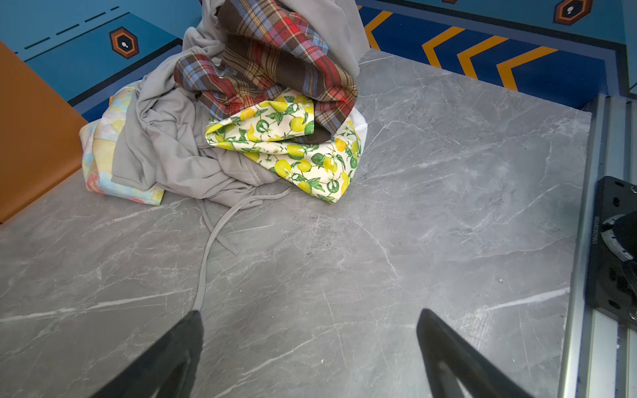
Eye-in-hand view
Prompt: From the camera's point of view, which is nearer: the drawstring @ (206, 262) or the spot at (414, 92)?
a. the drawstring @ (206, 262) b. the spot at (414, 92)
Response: a. the drawstring @ (206, 262)

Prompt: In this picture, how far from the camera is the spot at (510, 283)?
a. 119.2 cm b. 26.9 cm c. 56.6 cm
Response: b. 26.9 cm

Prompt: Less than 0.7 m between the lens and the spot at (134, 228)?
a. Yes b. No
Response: a. Yes

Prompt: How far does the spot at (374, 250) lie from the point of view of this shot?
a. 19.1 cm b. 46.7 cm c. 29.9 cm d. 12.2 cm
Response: c. 29.9 cm

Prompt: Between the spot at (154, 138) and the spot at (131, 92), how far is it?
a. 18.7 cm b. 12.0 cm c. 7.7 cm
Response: b. 12.0 cm

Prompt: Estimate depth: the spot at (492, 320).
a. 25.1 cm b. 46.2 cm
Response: a. 25.1 cm

